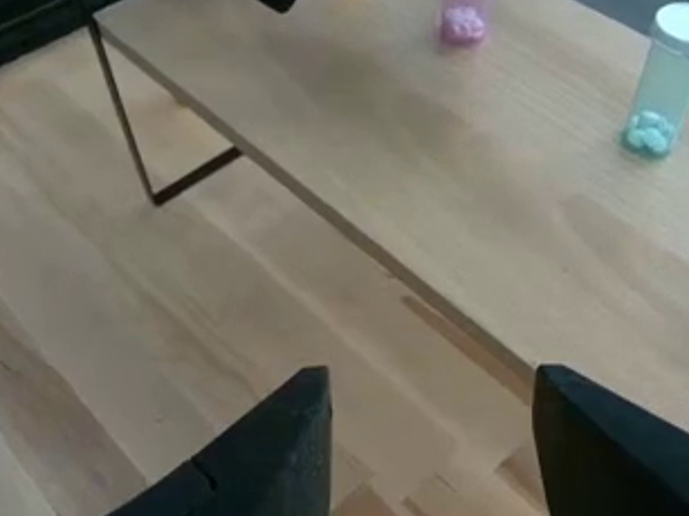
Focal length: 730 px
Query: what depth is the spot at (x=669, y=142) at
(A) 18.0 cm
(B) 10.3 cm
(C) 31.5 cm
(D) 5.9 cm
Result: (C)
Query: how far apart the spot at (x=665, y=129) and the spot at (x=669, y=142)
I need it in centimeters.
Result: 0.9 cm
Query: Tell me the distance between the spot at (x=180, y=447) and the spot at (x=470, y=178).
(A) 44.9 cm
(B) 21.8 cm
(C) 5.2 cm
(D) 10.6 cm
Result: (B)
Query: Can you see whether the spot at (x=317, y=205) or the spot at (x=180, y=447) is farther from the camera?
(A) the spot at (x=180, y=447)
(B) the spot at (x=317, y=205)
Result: (A)
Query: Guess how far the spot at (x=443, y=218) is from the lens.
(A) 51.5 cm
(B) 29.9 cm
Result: (B)
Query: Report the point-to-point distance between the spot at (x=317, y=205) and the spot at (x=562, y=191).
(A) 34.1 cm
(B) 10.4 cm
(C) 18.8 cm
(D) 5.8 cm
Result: (B)
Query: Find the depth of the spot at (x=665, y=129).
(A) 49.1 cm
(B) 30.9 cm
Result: (B)
